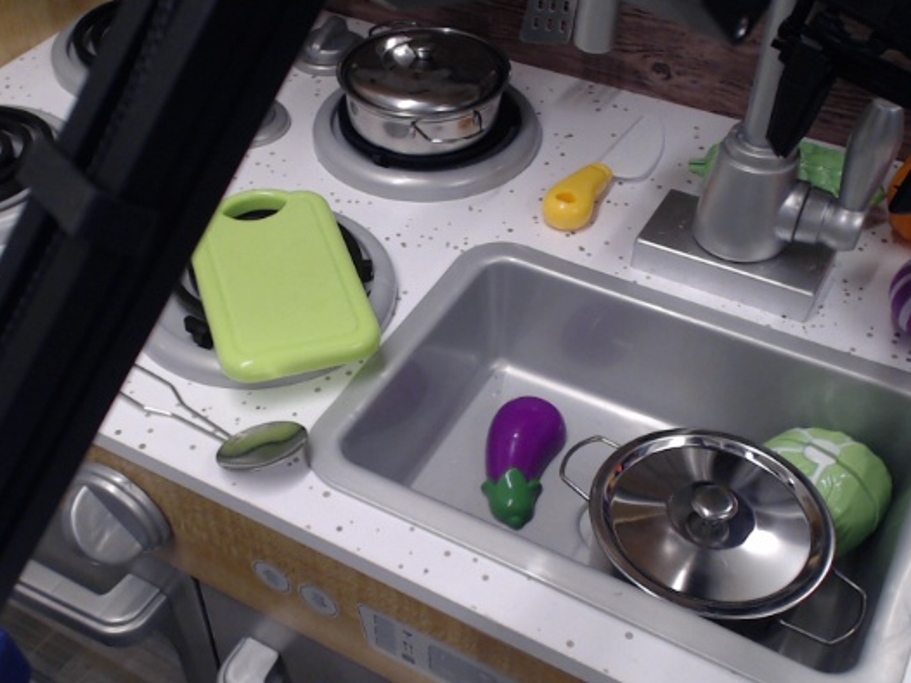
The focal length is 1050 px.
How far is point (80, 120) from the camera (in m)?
0.17
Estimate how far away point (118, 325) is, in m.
0.17
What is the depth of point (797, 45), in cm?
41.8
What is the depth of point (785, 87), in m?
0.43
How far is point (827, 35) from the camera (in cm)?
41.7
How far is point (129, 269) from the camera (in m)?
0.17
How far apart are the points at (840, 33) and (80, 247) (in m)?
0.37
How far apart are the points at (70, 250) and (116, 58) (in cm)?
3.1
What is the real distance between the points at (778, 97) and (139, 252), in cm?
33.9
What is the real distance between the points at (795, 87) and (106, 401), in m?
0.34
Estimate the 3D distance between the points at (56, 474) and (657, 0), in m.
0.13
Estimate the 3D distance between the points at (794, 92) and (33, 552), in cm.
35.6
